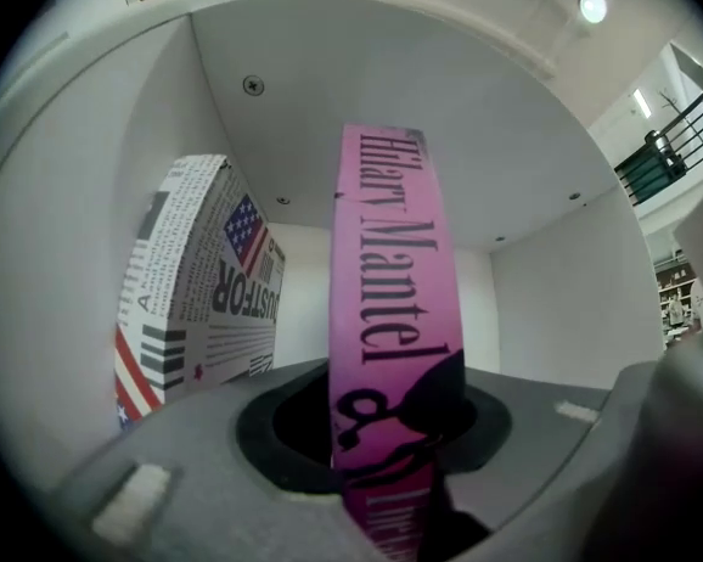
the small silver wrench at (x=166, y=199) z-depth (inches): not in frame
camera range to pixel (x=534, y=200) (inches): 5.4
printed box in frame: yes
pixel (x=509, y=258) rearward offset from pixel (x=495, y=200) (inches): 3.4
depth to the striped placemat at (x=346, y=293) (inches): not found
